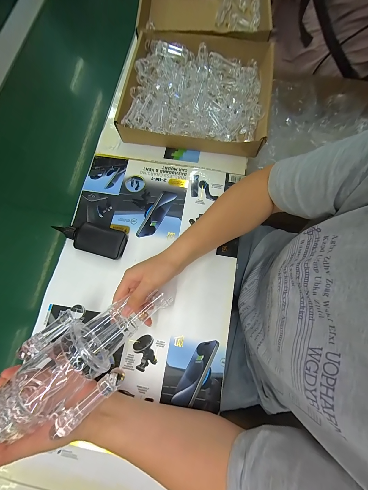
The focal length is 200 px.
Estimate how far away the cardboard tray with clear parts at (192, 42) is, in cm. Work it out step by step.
Edge pixels: (124, 84), (270, 102)
Real size ≈ 33.2 cm
Size in pixels = √((270 - 124)² + (102 - 84)²) = 147 px
Depth = focal length × real size / size in pixels = 200 × 33.2 / 147 = 45.2 cm
